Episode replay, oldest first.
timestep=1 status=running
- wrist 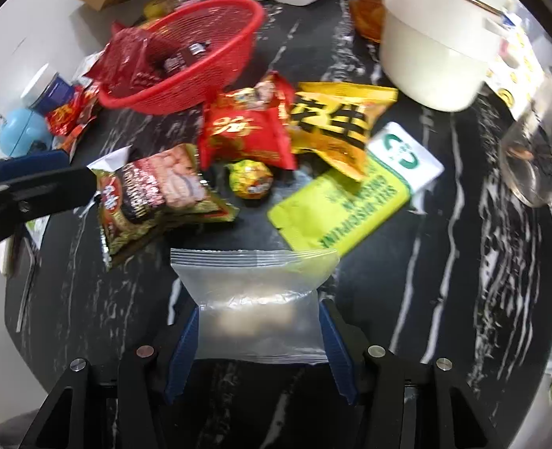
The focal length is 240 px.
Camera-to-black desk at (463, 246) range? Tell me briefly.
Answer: Estimated at 13.7 cm.
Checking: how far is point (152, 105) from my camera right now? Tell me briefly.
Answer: 16.3 cm, roughly.
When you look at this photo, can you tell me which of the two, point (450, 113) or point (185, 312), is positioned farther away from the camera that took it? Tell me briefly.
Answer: Point (450, 113).
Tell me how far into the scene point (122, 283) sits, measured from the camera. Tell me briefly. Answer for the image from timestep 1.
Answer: 17.0 cm, roughly.
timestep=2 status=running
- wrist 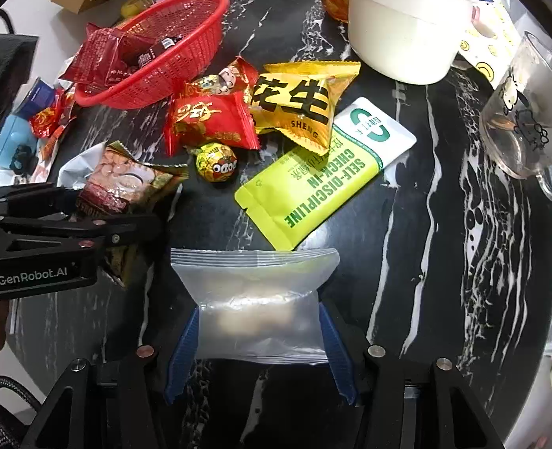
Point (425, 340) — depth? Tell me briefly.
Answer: Around 12.2 cm.
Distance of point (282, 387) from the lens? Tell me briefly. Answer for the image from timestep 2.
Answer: The depth is 12.9 cm.
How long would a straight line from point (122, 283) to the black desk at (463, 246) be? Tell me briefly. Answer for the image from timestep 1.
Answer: The distance is about 26.9 cm.
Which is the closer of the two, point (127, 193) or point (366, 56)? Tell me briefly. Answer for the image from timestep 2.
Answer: Point (127, 193) is nearer.
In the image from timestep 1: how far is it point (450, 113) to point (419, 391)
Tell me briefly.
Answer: approx 22.3 cm
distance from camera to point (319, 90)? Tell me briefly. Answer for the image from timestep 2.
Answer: Roughly 12.9 cm.
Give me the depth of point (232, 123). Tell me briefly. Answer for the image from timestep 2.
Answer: Looks like 14.7 cm.
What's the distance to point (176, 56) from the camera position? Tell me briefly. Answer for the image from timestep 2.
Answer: Around 13.7 cm.
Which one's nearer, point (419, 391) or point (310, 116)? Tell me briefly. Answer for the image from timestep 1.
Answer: Looks like point (419, 391).
